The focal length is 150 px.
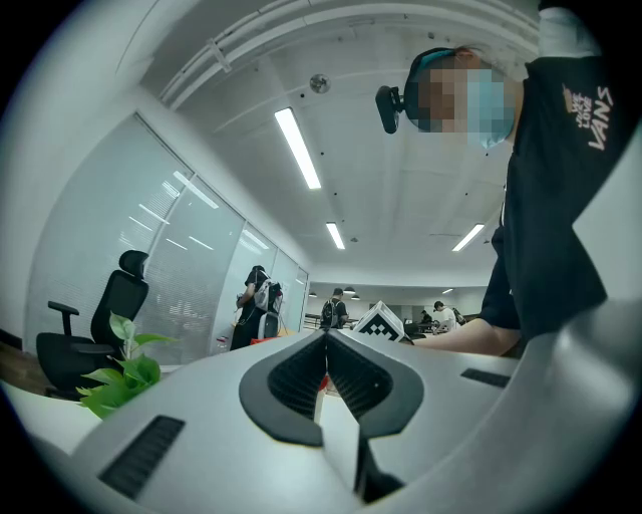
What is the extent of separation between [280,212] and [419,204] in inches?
131.33

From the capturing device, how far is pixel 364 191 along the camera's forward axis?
317.6cm

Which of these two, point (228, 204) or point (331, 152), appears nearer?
point (228, 204)

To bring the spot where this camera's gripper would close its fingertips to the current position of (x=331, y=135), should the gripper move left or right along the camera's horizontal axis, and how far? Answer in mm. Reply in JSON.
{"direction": "right", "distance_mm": 145}

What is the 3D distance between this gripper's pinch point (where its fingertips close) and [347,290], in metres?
5.951

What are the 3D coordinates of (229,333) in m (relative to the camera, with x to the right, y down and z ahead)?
(-1.437, 1.226, 1.970)

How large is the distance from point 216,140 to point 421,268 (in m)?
6.370

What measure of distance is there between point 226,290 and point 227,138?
239.3 centimetres

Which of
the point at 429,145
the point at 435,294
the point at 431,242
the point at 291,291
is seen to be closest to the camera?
the point at 429,145

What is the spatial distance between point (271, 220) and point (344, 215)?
193.9cm

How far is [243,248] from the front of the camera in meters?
2.352

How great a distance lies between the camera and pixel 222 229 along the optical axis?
196.0cm

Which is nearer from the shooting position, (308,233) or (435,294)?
(308,233)

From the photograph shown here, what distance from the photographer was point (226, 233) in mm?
2032

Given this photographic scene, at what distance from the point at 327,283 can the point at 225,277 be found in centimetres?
364.9

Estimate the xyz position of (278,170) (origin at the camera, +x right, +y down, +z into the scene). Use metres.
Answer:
(-0.885, -1.703, 2.762)

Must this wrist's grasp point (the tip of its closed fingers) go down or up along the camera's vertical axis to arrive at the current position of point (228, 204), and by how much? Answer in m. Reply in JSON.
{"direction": "up", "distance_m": 0.815}

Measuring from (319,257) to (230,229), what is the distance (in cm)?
371.6

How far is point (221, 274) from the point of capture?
1.948m

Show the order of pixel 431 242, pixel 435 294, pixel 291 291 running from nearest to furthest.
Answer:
pixel 291 291
pixel 431 242
pixel 435 294

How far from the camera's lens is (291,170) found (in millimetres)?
2742

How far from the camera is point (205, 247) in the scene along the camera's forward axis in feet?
5.597

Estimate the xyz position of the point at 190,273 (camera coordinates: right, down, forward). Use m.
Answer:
(-1.617, 0.233, 1.503)

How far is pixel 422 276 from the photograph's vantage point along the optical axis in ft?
15.381

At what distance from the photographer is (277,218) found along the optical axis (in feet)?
10.853

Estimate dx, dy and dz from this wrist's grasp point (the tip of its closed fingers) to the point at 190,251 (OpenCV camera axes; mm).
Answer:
(-1620, -91, 1395)

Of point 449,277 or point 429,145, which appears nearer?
point 429,145
